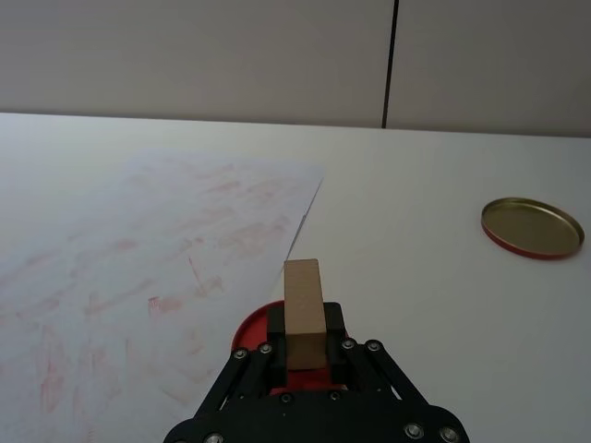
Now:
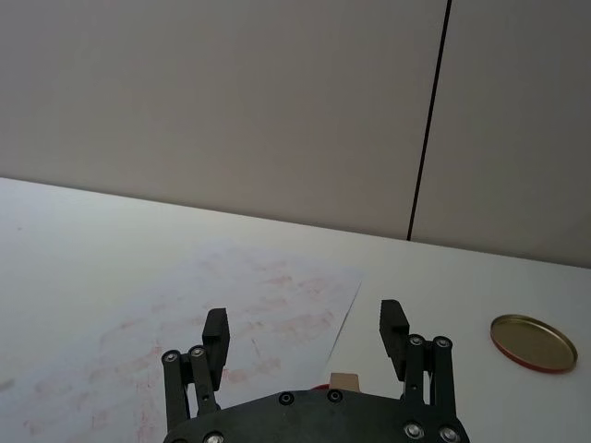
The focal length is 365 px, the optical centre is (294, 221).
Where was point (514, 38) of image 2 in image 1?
out of view
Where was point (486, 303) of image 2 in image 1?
[474, 188]
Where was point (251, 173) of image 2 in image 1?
[187, 63]
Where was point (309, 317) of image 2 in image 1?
[261, 225]
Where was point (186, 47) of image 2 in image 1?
out of view
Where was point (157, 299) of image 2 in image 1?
[76, 225]
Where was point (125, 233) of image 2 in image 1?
[43, 154]
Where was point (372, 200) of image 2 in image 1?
[336, 82]
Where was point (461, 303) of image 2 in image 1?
[445, 191]
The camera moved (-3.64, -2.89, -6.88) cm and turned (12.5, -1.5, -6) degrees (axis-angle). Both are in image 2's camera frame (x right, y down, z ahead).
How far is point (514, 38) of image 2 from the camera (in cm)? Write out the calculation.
Match in image 1: out of view, so can't triangulate
Depth ≈ 36.8 cm
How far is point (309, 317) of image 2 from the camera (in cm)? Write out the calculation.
Match in image 1: (261, 225)
Lens distortion: small
Corrected for the turn = (261, 225) rotated by (-12.5, 1.5, 6) degrees = (265, 303)
Disparity in x = 265 - 309 = -44 px
Pixels from centre = 265 - 294 = -29 px
Depth = (focal length · move right - pixels from centre · move ahead) / disparity = (365 · (-3.64) - (-29) · (-6.88)) / (-44) = (-1328.6 - 199.52) / (-44) = -1528.12 / (-44) = 34.7 cm
